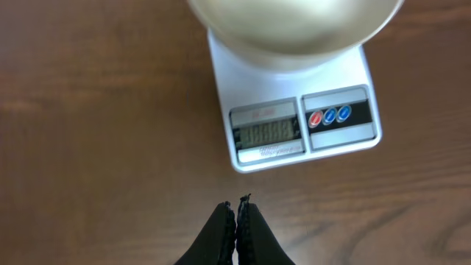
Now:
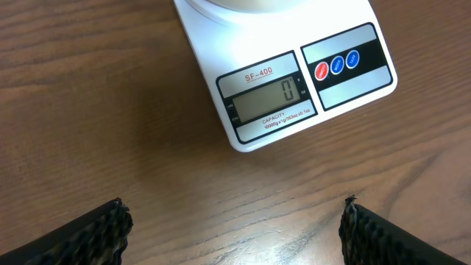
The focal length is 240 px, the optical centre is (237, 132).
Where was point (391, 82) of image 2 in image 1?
[374, 137]
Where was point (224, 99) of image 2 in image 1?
[233, 126]
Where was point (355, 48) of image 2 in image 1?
[348, 104]
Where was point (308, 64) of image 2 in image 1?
[306, 110]
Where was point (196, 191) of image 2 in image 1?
[198, 193]
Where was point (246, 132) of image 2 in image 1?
[245, 156]
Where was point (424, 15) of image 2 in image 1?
[419, 84]
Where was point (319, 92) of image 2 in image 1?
[311, 134]
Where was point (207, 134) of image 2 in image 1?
[215, 151]
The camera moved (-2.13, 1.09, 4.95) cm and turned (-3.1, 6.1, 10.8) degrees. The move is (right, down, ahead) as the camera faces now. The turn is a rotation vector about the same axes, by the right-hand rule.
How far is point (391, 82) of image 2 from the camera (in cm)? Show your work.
In image 1: (374, 137)
Lens distortion: small
Without the rotation = (374, 137) rotated by (3.1, -6.1, -10.8) degrees = (340, 102)
Shift in x = 340 - 391 = -51 px
Pixels from centre = 340 - 237 = 103 px
Depth = (focal length * move right - pixels from centre * move ahead) / shift = (240 * (-2.13) - 103 * 4.95) / (-51) = (-511.2 - 509.85) / (-51) = -1021.05 / (-51) = 20.0 cm
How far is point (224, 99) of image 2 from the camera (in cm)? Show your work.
In image 1: (233, 126)
Lens distortion: small
Without the rotation = (233, 126) rotated by (3.1, -6.1, -10.8) degrees = (205, 116)
Shift in x = 205 - 224 = -19 px
Pixels from centre = 205 - 237 = -32 px
Depth = (focal length * move right - pixels from centre * move ahead) / shift = (240 * (-2.13) - (-32) * 4.95) / (-19) = (-511.2 - (-158.4)) / (-19) = -352.8 / (-19) = 18.6 cm
